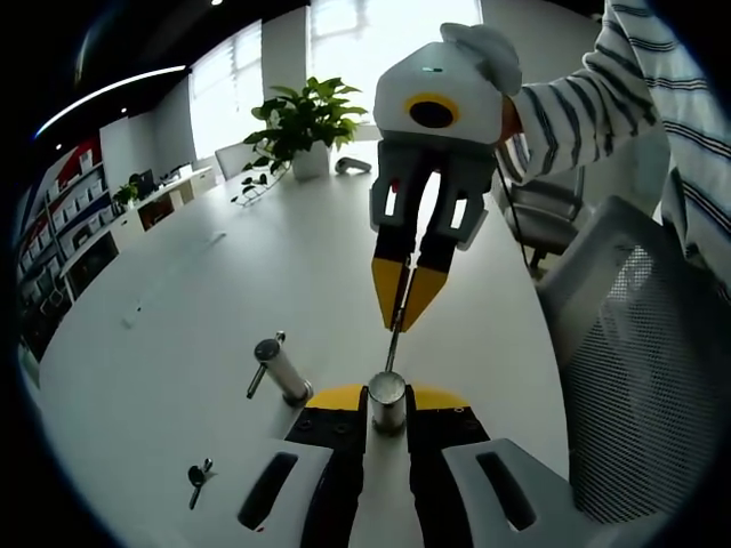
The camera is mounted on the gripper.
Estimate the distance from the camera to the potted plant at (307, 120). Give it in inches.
I'd say 23.9 inches.
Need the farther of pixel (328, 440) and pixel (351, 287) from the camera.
Pixel (351, 287) is more distant.
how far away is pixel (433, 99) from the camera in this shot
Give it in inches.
The camera is 3.6 inches from pixel (433, 99).
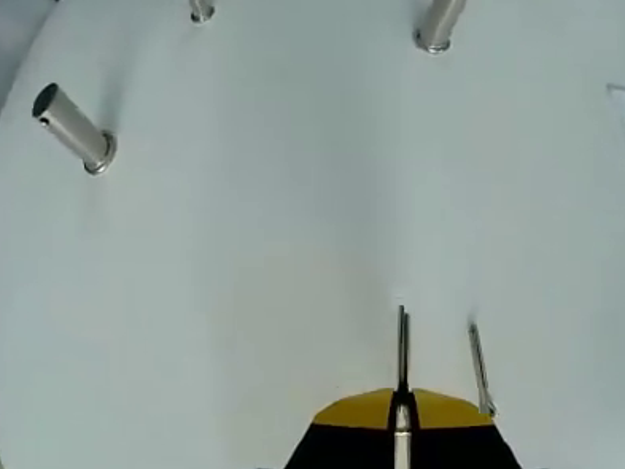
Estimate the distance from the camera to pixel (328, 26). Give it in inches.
I'd say 8.3 inches.
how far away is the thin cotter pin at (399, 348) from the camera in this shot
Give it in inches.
The camera is 6.3 inches from the thin cotter pin at (399, 348).
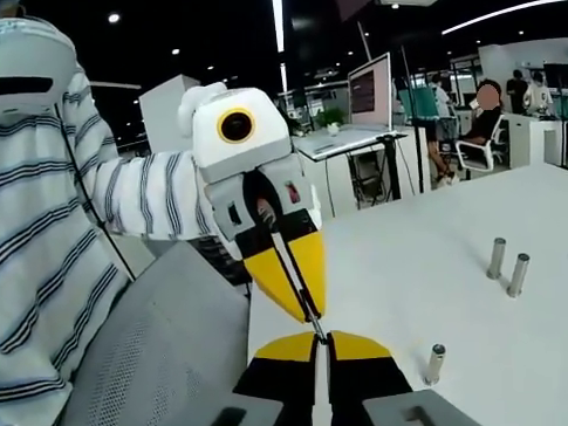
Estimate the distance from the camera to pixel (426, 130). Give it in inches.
I'd say 78.5 inches.
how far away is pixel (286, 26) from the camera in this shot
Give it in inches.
The camera is 126.3 inches from pixel (286, 26).
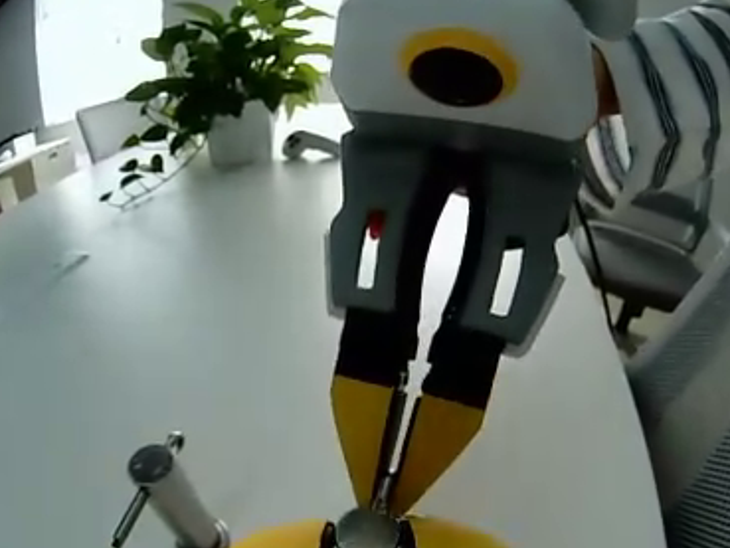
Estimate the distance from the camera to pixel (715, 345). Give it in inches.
I'd say 7.7 inches.
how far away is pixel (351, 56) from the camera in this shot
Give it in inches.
The camera is 3.9 inches from pixel (351, 56).
